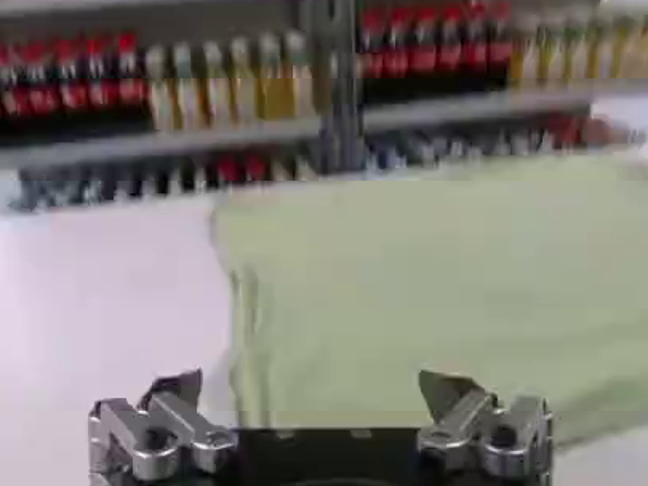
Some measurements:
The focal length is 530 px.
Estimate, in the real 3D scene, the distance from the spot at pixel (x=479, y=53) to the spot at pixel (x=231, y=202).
104 cm
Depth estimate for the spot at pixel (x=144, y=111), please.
134 cm
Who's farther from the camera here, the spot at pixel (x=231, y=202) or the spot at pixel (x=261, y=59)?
the spot at pixel (x=261, y=59)
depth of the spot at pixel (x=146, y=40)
150 cm
